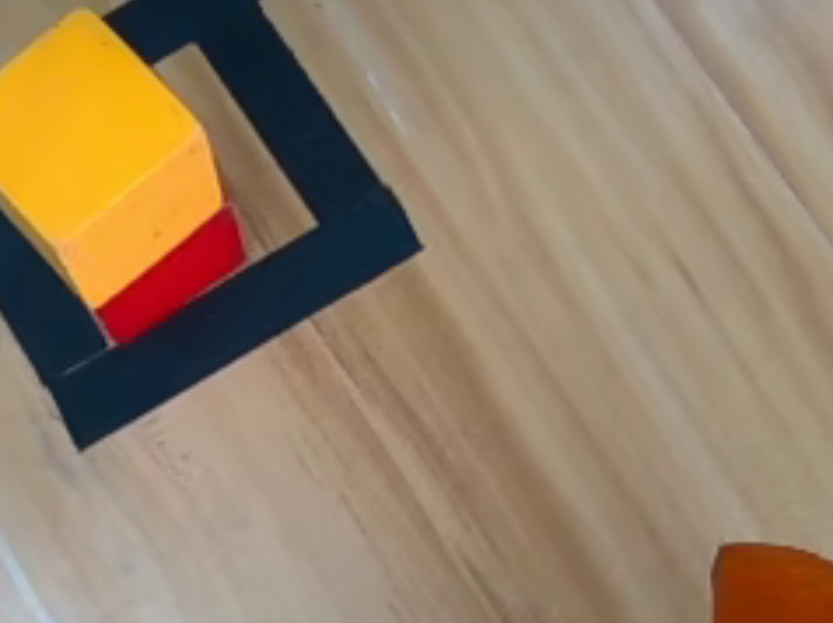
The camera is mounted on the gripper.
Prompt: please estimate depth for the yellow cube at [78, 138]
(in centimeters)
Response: 27.6 centimeters.

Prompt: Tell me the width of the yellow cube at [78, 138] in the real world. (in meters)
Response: 0.041 meters.

